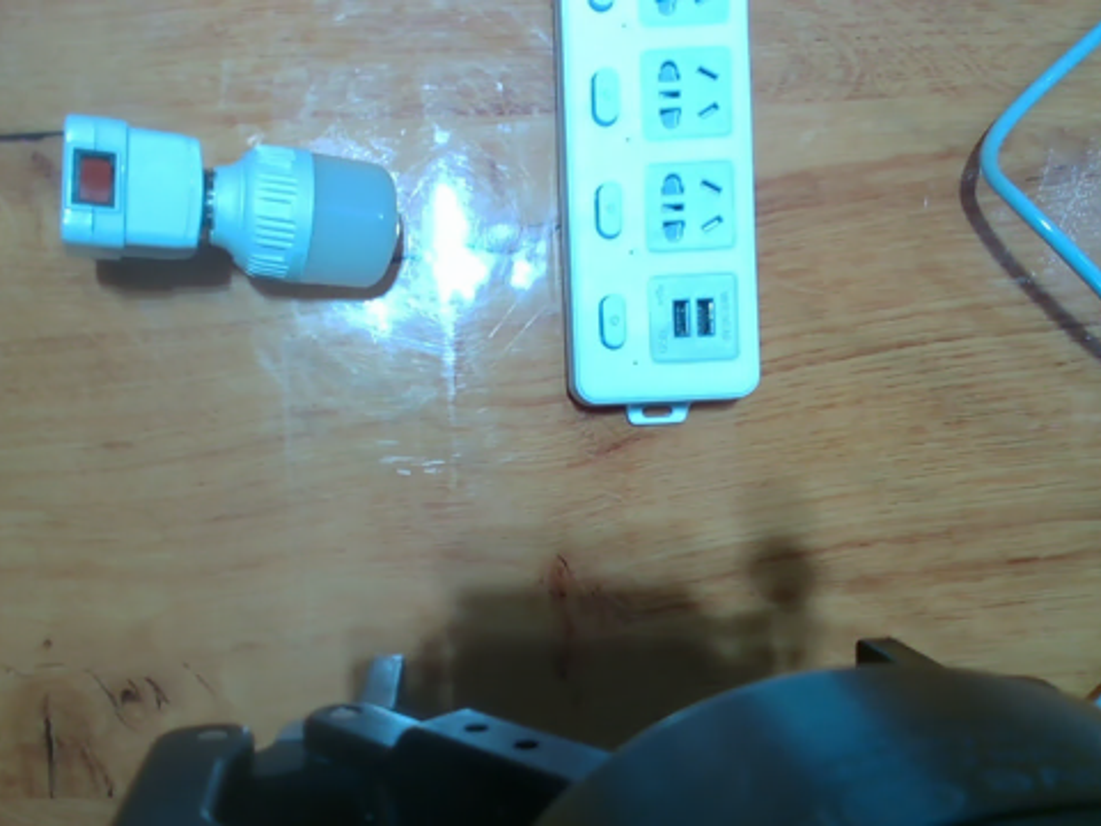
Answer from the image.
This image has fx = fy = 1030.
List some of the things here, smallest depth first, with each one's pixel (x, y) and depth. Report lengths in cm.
white light bulb: [301, 216]; 37.0 cm
white power strip: [659, 166]; 39.0 cm

